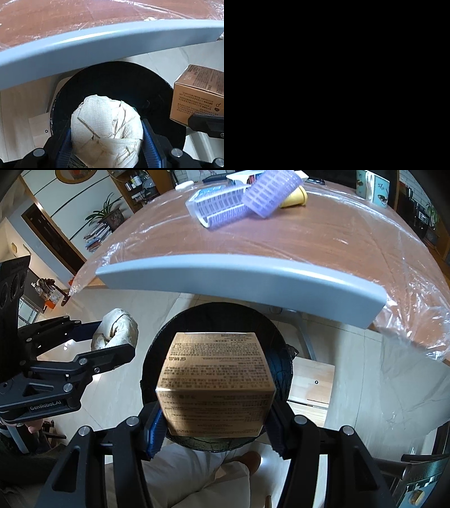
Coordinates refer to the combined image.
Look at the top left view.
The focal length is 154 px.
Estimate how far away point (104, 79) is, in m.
0.316
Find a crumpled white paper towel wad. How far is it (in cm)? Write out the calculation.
Location: (106, 136)
Endpoints: (70, 124), (141, 145)
Span in the image = sqrt((141 - 70)^2 + (145 - 124)^2) = 74 px
Physical span ≈ 5.0 cm
Distance from the camera = focal length * physical span / span in the image = 154 * 5.0 / 74 = 10.4 cm
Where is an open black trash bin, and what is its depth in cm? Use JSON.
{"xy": [63, 99], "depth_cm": 25.6}
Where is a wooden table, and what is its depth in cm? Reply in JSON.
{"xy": [33, 11], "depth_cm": 15.0}
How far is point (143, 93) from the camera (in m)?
0.336
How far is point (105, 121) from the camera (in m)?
0.102
